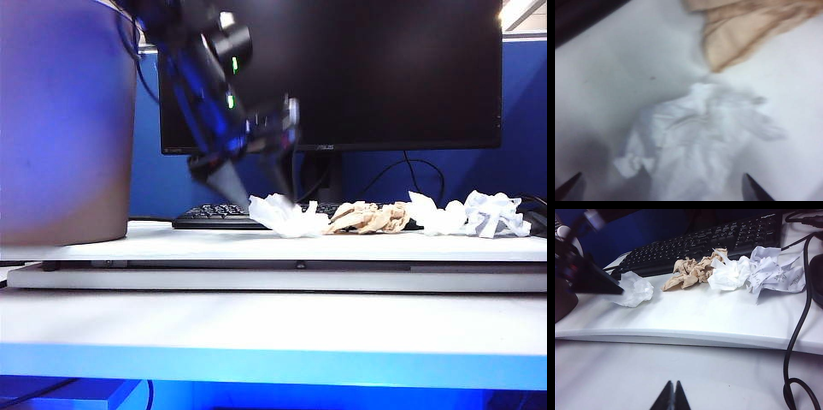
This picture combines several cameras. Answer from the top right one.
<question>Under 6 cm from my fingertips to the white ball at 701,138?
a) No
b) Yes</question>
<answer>b) Yes</answer>
